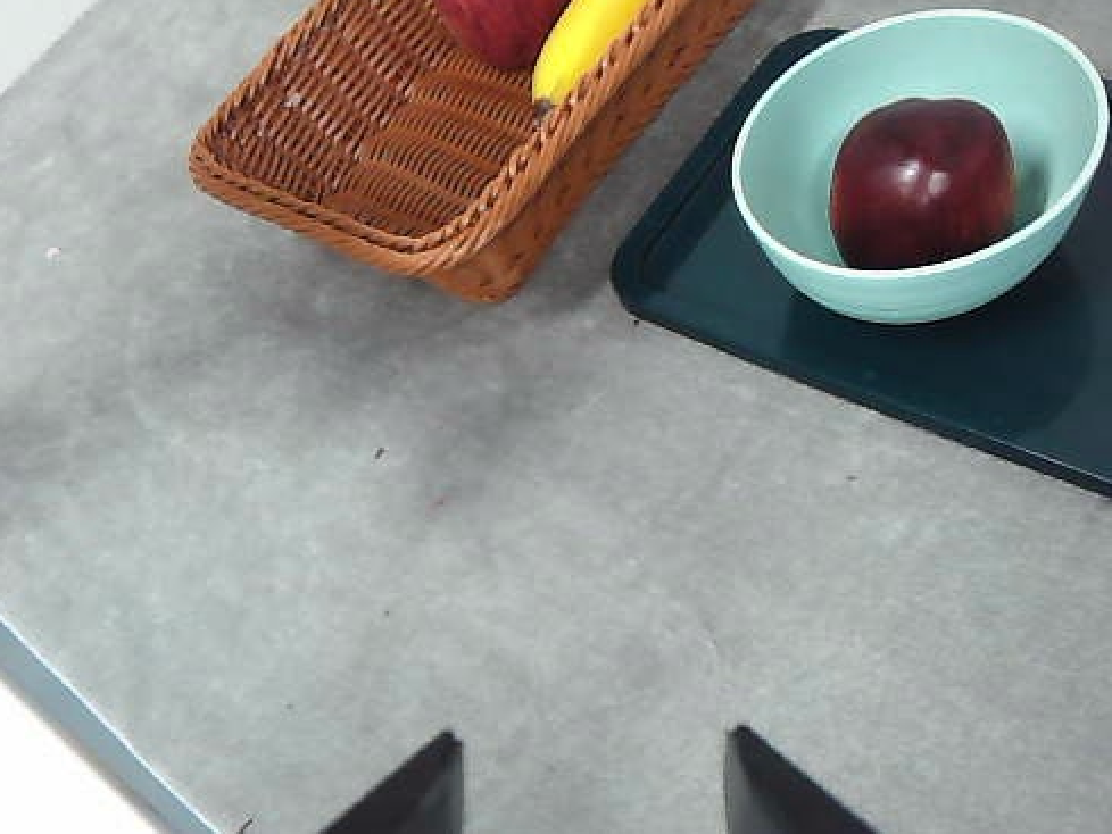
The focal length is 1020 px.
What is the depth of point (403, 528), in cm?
40.9
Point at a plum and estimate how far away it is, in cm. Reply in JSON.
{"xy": [922, 180], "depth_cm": 33.3}
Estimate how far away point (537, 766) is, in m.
0.341
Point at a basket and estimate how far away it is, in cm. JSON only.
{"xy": [412, 157], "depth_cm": 50.8}
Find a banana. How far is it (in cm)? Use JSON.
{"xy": [587, 26], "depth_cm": 43.8}
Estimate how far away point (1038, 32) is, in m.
0.342
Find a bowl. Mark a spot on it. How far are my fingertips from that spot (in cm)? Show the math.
Where the fingertips would meet: at (597, 763), depth ≈ 12.3 cm
Bowl: at (801, 223), depth ≈ 38.6 cm
Forward = object depth - fingertip depth = 38.6 - 12.3 = 26.3 cm
Right of the fingertips ≈ 7.9 cm
Down from the fingertips ≈ -14.0 cm
Straight-line distance = √(forward² + right² + down²) = √(26.3² + 7.9² + (-14.0)²) = 30.8 cm
